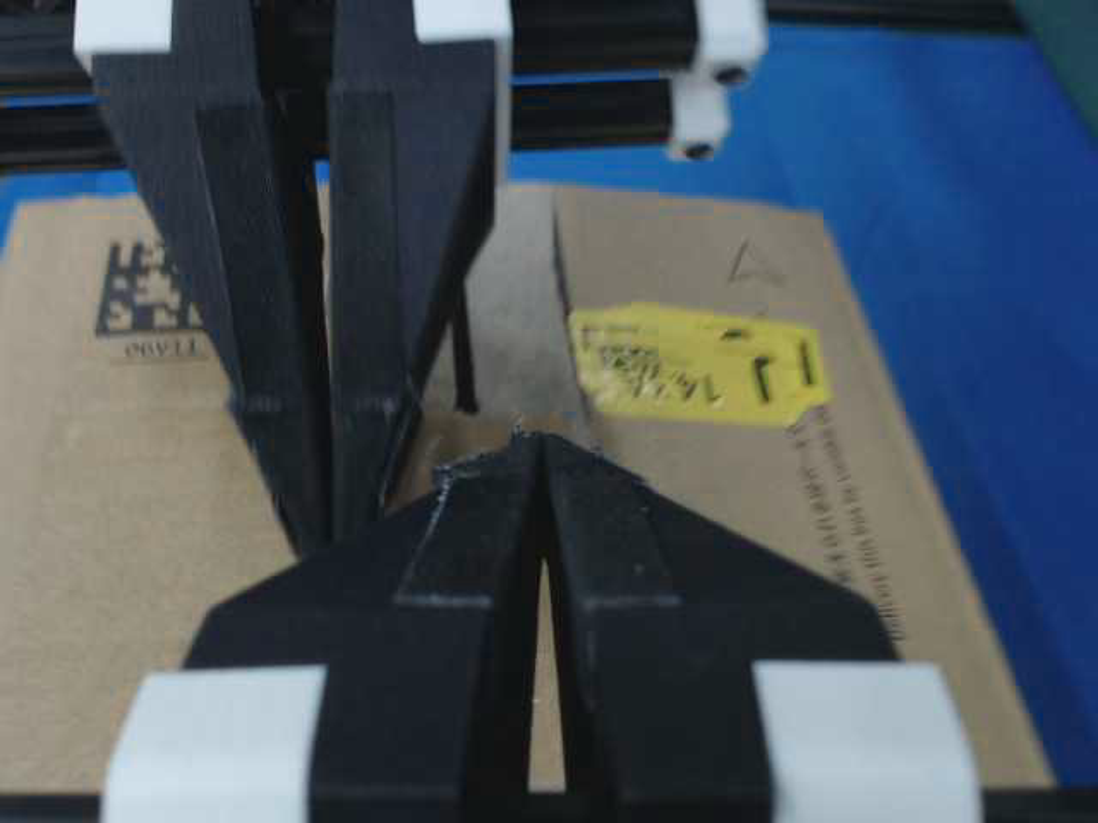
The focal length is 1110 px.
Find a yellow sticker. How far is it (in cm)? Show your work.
Pixel: (654, 360)
Opposite edges: (576, 356), (826, 373)
Apparent size = sqrt((826 - 576)**2 + (373 - 356)**2) = 251 px
Physical size ~ 6.1 cm
Depth = focal length * physical size / apparent size = 1110 * 6.1 / 251 = 27.0 cm
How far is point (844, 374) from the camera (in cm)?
26.5
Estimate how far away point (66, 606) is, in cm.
20.3
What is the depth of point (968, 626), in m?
0.221
